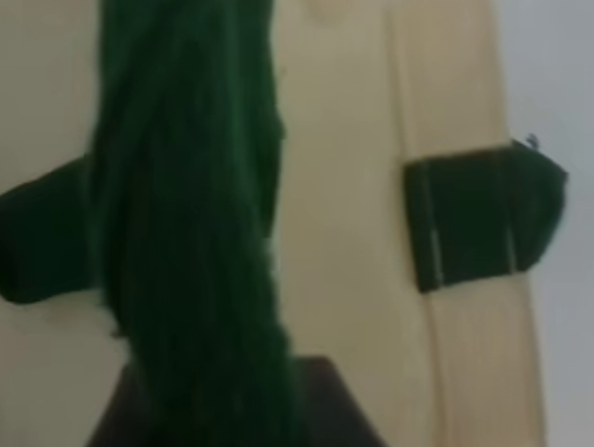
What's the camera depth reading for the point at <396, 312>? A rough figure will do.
That's 19 in.

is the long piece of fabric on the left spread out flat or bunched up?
it's bunched up into a long, narrow shape.

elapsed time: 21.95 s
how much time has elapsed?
21.95 seconds have elapsed.

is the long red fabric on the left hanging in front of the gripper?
the long fabric is green, not red

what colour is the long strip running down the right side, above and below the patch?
it's a pale beige or cream colour.

